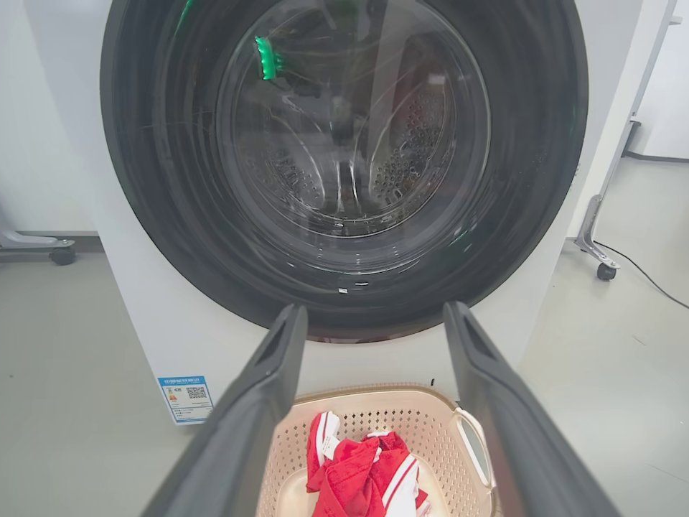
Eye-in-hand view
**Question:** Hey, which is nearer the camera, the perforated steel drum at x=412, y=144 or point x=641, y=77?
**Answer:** the perforated steel drum at x=412, y=144

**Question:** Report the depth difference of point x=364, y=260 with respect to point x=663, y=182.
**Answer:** -166.0 centimeters

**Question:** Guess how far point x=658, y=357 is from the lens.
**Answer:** 73.4 centimeters

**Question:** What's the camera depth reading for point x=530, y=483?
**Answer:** 5.3 centimeters

